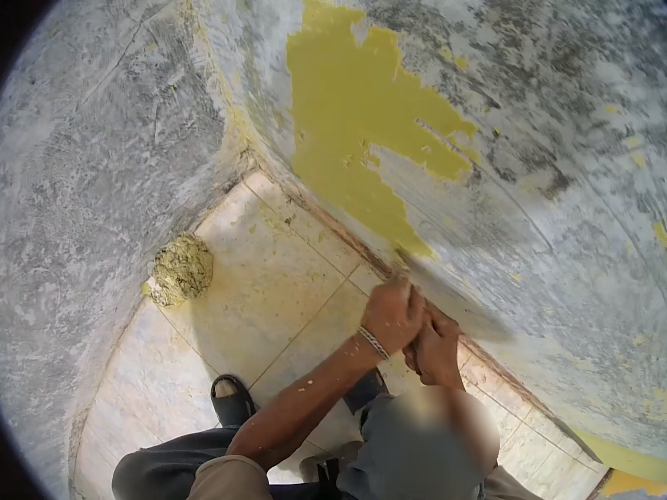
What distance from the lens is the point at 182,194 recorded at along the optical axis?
0.45 m

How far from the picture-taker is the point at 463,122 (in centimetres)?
11.8

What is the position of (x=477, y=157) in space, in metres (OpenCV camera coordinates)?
(0.087, -0.057, 0.131)

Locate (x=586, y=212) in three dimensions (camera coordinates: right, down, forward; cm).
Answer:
(13.7, -2.1, 8.7)

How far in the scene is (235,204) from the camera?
1.966 feet

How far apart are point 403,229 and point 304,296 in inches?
13.33

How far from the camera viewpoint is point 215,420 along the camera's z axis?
0.52 m

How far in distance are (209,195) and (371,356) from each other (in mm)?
490

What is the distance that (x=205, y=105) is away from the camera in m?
0.33

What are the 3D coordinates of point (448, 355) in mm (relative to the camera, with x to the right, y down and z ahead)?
(147, 139, 291)

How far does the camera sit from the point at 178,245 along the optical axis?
542 millimetres

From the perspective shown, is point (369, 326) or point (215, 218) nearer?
point (369, 326)

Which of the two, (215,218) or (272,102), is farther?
(215,218)

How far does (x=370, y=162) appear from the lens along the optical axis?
0.761 ft

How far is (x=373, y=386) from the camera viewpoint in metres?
0.52

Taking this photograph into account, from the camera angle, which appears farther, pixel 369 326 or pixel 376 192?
pixel 369 326

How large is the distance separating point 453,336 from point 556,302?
0.528 ft

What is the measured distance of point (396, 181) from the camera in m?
0.23

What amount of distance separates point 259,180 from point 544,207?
60.7 centimetres

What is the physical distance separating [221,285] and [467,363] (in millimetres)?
667

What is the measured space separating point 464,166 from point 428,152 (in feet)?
0.09
